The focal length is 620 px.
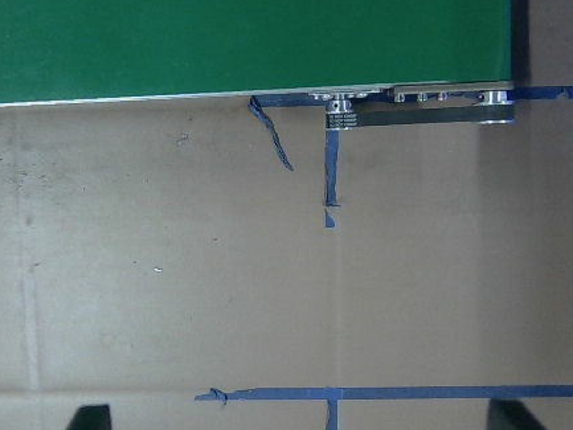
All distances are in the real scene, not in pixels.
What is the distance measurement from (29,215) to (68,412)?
0.553 feet

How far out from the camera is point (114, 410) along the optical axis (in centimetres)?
51.2

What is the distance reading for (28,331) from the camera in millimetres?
501

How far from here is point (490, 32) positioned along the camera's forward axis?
408 mm

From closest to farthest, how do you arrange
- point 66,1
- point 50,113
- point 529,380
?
point 66,1, point 50,113, point 529,380

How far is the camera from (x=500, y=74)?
0.410 metres

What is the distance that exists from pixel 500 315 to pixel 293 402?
18.2cm

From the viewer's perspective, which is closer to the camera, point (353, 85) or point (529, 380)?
point (353, 85)

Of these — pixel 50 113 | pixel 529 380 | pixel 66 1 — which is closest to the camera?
pixel 66 1

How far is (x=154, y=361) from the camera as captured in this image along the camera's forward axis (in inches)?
19.95

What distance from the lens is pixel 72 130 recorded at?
18.86 inches

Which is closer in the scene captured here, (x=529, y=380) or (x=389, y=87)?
(x=389, y=87)

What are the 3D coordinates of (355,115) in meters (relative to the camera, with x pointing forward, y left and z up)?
(0.434, -0.048, 0.070)

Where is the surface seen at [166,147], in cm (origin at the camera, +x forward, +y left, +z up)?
(48.3, 9.6, 5.4)

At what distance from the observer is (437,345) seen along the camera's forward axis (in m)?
0.510

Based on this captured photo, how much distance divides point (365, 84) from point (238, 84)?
8.4 centimetres

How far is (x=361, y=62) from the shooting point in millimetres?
408

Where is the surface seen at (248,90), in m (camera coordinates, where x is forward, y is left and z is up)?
(0.408, 0.026, 0.083)

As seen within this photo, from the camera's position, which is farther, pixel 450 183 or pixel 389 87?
pixel 450 183

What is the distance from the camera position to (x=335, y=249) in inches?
19.60

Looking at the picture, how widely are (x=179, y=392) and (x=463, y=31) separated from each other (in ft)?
1.157

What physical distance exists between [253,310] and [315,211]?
96 millimetres

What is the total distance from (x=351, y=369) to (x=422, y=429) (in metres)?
0.077
